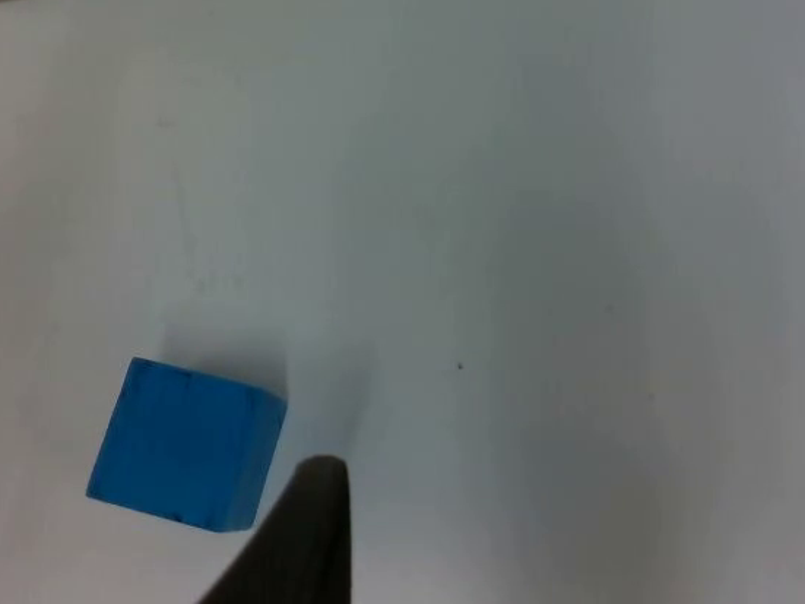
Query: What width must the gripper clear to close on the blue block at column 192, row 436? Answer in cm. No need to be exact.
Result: 6cm.
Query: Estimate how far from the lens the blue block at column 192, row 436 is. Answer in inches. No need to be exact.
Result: 12in.
